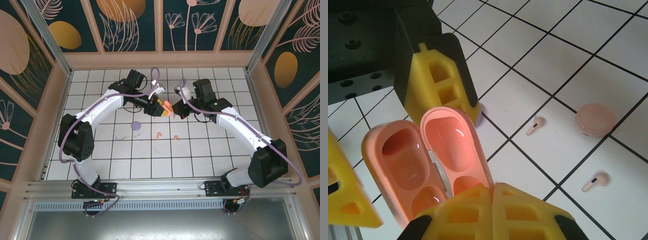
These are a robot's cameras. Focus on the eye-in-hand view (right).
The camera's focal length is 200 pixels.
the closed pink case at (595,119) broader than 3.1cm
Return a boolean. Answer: true
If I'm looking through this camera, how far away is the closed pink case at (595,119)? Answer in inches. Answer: 10.5in
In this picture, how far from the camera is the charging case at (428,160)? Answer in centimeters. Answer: 9.2cm
